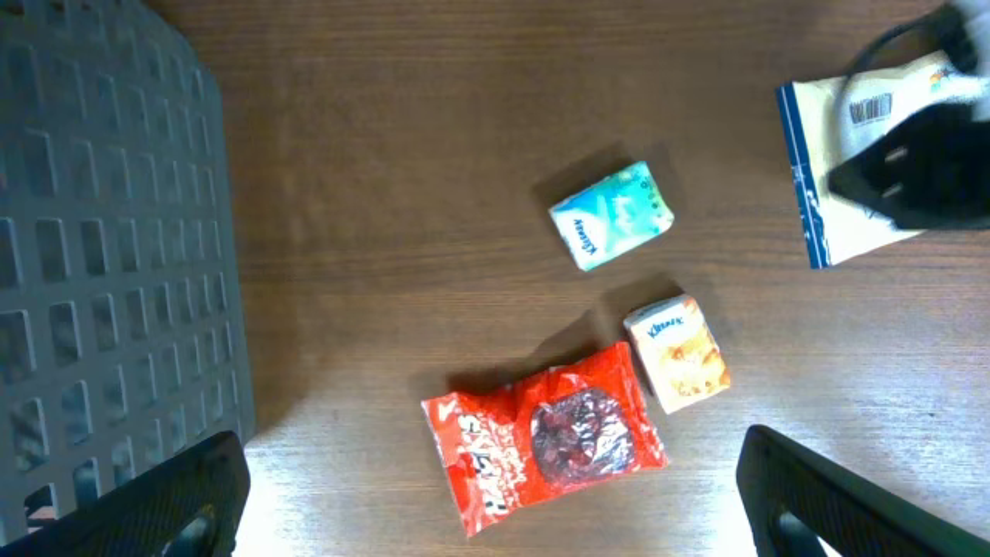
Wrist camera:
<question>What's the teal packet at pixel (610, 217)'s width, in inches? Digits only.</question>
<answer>2.1</answer>
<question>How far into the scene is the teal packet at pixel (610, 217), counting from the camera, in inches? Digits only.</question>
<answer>14.1</answer>
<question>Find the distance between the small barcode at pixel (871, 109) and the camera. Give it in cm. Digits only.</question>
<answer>35.1</answer>
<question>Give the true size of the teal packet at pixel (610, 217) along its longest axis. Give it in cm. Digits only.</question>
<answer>7.5</answer>
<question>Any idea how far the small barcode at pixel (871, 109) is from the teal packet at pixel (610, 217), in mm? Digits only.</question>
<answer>199</answer>
